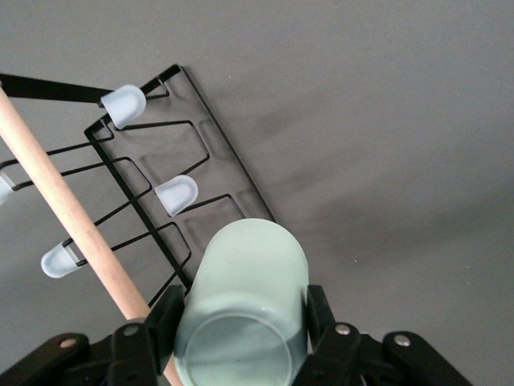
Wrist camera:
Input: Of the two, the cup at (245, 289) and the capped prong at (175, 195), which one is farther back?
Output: capped prong
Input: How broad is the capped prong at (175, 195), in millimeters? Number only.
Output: 25
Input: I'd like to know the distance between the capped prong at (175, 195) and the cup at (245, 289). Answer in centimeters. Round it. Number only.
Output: 9
